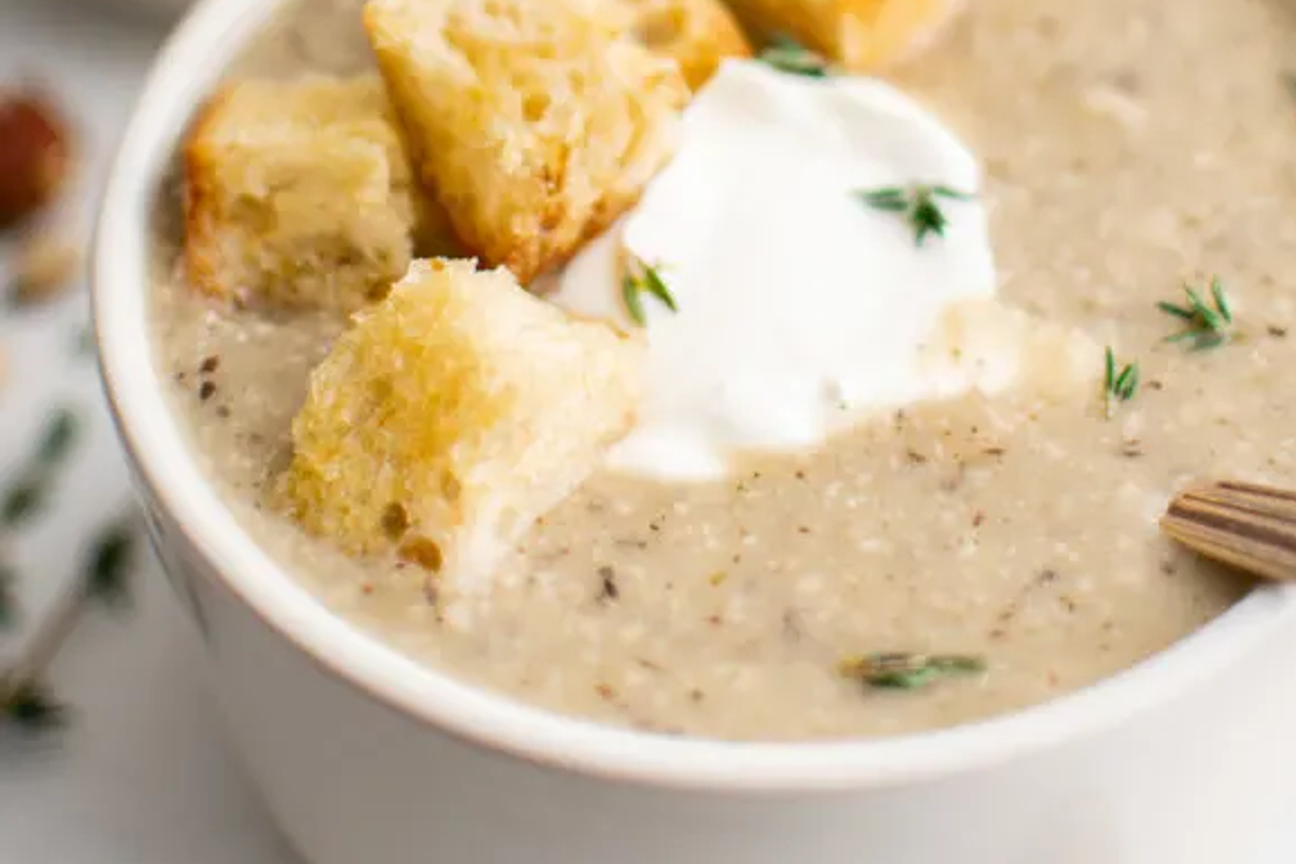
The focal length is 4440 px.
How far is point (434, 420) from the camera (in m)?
0.379
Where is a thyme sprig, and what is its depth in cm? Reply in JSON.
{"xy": [908, 669], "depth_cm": 37.0}
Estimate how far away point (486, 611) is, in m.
0.377
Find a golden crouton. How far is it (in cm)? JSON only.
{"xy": [519, 90], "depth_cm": 40.1}
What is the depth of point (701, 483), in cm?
38.5
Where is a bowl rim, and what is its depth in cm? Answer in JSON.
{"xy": [636, 748], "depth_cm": 36.2}
